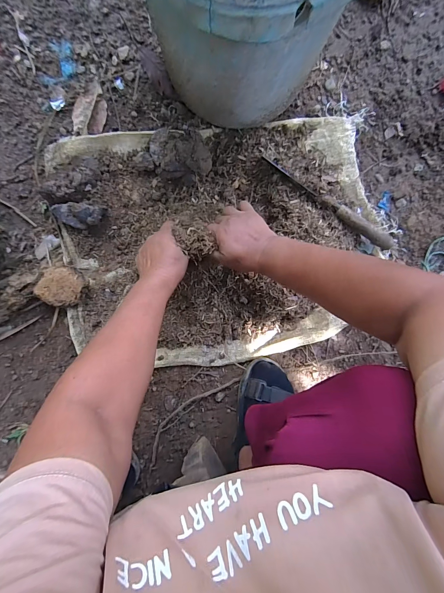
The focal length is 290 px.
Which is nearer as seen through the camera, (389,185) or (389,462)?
(389,462)

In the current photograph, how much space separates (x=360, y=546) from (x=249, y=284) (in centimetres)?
39.8

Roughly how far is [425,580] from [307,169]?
56.8 cm

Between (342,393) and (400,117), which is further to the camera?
(400,117)

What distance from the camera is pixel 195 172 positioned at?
20.53 inches

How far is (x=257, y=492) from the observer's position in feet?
0.633

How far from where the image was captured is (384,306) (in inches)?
10.66

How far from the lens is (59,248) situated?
54.8 cm

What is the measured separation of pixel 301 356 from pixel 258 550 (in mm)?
425

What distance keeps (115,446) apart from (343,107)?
670 mm

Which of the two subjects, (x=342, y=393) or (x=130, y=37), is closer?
(x=342, y=393)

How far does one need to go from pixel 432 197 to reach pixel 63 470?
0.727 metres

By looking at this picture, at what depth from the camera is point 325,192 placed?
1.756 feet

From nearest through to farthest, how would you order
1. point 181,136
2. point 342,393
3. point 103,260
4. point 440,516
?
point 440,516 < point 342,393 < point 181,136 < point 103,260

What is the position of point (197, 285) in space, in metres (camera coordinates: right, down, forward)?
(-0.044, -0.020, 0.521)

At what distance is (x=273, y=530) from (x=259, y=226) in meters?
0.346

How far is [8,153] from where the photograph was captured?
1.794 feet

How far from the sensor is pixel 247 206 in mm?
450

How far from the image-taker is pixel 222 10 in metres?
0.264

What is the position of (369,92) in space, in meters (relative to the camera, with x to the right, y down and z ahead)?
(0.287, -0.397, 0.562)

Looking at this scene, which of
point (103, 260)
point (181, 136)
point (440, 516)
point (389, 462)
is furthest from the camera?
point (103, 260)

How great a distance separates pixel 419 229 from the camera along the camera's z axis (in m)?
0.577

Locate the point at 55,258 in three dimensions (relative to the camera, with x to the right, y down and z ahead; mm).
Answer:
(-314, -71, 544)
